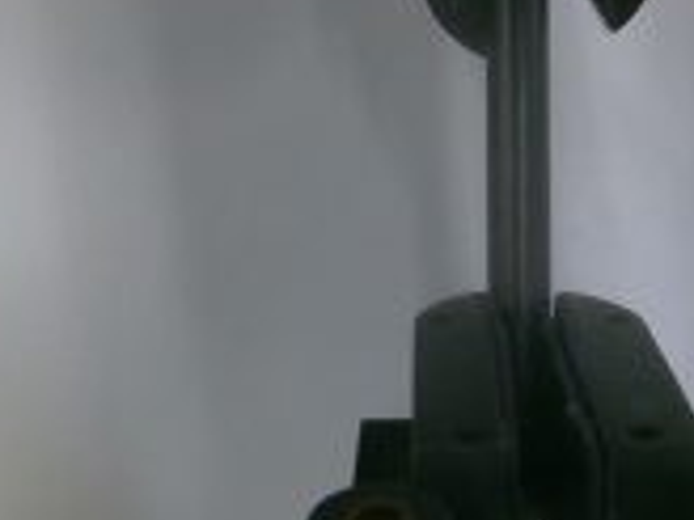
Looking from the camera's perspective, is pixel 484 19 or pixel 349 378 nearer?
pixel 484 19

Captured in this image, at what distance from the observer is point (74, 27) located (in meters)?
0.19

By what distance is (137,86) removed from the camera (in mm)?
185

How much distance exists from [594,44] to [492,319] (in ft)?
0.31

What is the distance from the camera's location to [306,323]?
169 millimetres

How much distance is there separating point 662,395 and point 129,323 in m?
0.12

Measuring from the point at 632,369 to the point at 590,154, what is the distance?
0.09 meters

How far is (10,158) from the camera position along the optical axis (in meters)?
0.19

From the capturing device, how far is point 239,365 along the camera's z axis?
0.17 metres

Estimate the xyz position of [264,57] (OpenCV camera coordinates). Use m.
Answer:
(-0.015, -0.039, 0.181)

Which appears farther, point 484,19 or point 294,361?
point 294,361

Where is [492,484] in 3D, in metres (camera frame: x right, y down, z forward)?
(0.012, 0.018, 0.071)

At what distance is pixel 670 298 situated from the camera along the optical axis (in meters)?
0.16

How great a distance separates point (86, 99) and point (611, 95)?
10.1 cm

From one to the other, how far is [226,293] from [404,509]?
0.11 m

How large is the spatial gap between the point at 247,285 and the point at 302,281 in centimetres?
1.0

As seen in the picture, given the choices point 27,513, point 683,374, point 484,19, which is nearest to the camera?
point 484,19

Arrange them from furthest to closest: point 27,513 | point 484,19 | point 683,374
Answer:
point 27,513 > point 683,374 > point 484,19

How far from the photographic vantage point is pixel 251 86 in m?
0.18

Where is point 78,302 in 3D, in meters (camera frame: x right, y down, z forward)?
(-0.050, 0.008, 0.179)

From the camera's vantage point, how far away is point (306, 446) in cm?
16.5

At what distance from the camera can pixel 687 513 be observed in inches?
2.68

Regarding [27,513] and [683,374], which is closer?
[683,374]
